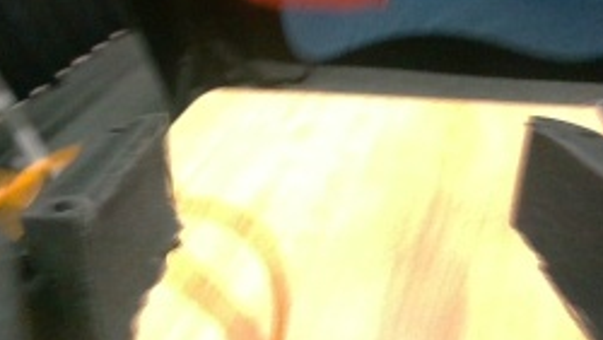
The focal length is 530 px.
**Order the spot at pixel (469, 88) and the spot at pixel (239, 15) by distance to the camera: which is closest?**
The spot at pixel (469, 88).

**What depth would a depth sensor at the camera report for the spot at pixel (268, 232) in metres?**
Estimated at 0.50 meters.

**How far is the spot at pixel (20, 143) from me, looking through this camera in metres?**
I'd say 1.76 meters.

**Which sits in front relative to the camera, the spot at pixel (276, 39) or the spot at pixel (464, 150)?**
The spot at pixel (464, 150) is nearer.

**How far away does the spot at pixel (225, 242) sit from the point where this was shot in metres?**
About 0.50 meters.

